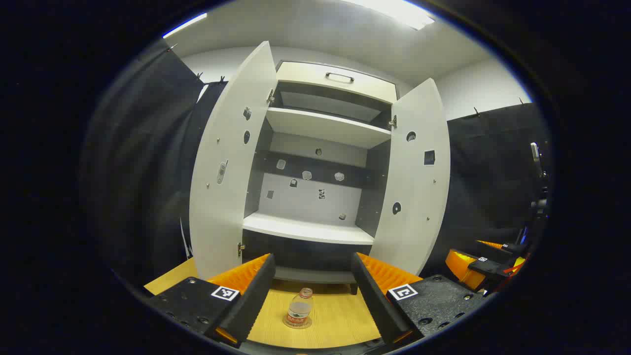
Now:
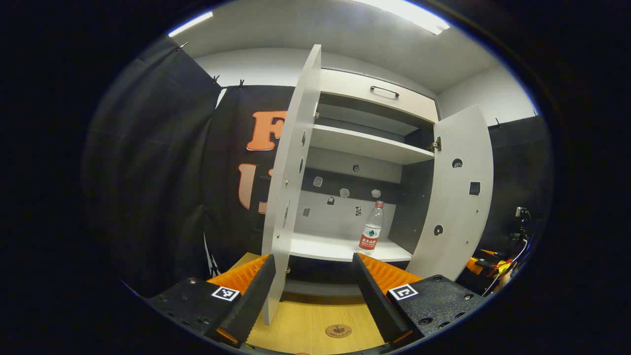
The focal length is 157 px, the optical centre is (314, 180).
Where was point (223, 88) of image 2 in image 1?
[205, 84]
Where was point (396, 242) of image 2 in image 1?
[361, 227]
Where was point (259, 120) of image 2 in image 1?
hidden
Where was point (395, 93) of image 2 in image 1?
[350, 78]
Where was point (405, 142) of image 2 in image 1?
[370, 127]
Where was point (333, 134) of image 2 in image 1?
[288, 117]
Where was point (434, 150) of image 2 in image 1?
[390, 128]
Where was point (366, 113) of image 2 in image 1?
[325, 98]
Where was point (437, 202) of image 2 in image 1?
[395, 178]
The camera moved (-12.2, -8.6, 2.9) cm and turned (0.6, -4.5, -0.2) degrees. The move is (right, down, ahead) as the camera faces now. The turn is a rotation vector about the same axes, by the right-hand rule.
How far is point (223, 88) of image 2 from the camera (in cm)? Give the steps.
Match in image 1: (205, 84)
Lens distortion: too large to triangulate
Depth ≈ 91.4 cm
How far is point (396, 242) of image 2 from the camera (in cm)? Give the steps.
Match in image 1: (361, 227)
Lens distortion: too large to triangulate
Depth ≈ 63.3 cm
